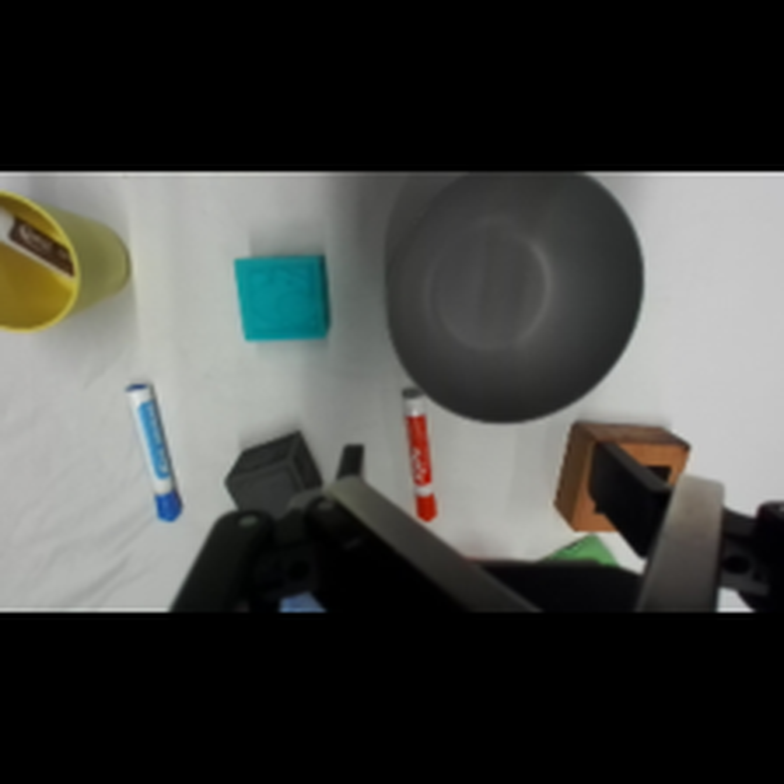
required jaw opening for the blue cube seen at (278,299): 5.6 cm
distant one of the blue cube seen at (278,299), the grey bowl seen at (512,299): The grey bowl
